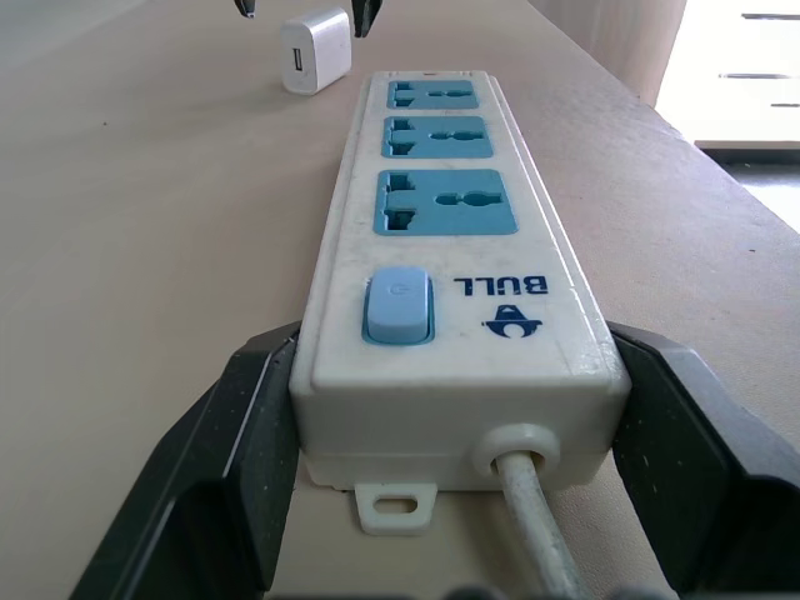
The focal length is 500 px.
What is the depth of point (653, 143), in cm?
22.0
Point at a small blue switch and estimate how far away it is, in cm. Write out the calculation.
Location: (398, 300)
Edges: (366, 305), (429, 305)
Apparent span = 429 − 366 = 63 px
True span ≈ 1.1 cm
Depth = focal length × true span ÷ apparent span = 500 × 1.1 ÷ 63 = 8.7 cm
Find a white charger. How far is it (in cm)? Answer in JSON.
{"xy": [315, 38], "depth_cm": 24.2}
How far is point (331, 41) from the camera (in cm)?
25.7
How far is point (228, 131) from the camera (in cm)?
22.8
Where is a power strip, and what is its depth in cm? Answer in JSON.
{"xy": [456, 349], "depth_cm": 8.4}
